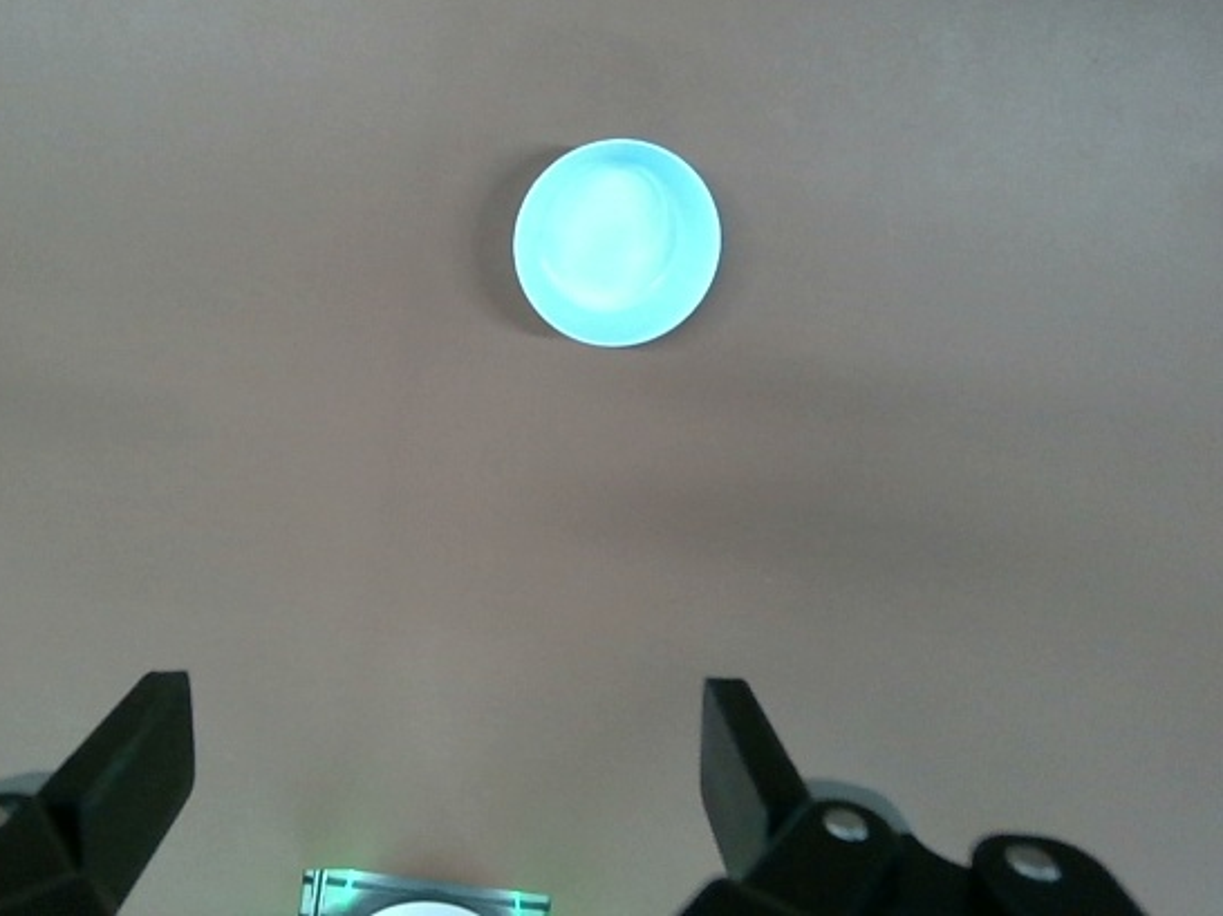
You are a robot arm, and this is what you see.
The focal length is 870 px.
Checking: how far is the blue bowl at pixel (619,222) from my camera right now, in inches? around 21.1 in
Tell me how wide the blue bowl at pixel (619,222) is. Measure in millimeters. around 121 mm
